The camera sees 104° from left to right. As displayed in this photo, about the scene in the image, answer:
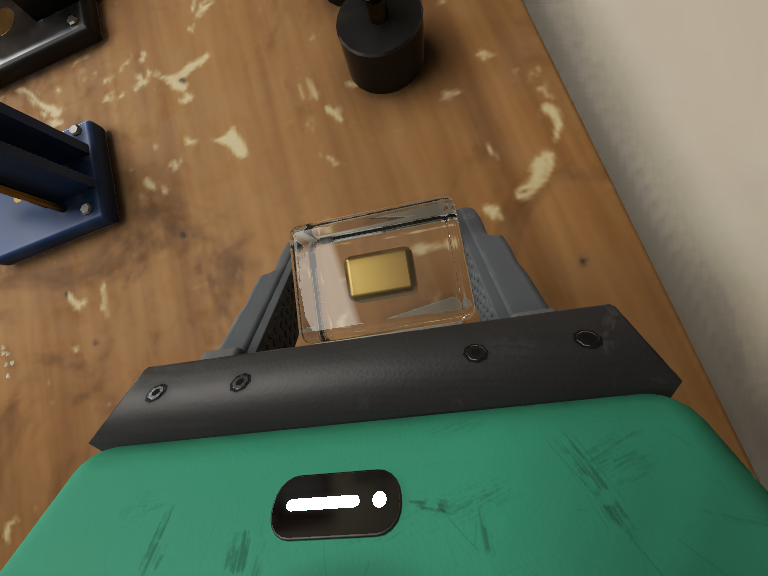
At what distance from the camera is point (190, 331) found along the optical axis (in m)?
0.27

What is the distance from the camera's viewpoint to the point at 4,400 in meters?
0.29

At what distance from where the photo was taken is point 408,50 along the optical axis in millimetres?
236

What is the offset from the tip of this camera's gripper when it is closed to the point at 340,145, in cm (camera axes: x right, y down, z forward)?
(-3.8, -10.5, 11.9)

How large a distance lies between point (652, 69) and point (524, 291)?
23.9 cm

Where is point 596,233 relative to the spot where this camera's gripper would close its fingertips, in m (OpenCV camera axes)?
(0.162, -0.018, 0.076)

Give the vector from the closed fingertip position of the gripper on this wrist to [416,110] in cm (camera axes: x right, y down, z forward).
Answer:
(3.0, -13.2, 11.2)

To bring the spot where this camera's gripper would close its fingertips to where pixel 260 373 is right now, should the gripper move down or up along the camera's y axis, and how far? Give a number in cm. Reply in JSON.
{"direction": "down", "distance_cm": 4.2}

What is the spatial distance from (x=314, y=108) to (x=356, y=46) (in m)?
0.07

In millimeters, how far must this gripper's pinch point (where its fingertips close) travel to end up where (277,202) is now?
163

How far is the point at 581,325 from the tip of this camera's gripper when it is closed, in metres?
0.10

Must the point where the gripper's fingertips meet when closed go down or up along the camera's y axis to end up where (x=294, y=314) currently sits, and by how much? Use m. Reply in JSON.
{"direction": "down", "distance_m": 0.034}

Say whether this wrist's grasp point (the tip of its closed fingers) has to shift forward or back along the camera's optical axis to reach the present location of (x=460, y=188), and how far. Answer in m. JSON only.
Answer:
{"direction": "forward", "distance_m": 0.097}

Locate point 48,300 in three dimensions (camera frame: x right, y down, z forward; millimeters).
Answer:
(-330, 12, 295)

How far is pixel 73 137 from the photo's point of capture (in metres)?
0.28

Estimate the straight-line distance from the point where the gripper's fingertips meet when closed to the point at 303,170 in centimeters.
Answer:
16.3

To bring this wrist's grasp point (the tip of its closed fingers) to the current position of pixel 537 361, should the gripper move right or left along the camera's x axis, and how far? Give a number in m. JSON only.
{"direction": "right", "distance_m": 0.030}

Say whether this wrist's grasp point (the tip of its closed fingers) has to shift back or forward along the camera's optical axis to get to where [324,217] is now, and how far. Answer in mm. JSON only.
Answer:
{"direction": "forward", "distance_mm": 112}

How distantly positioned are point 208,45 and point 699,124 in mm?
422

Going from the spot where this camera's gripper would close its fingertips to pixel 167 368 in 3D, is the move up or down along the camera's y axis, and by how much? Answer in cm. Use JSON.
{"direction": "down", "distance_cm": 4.3}
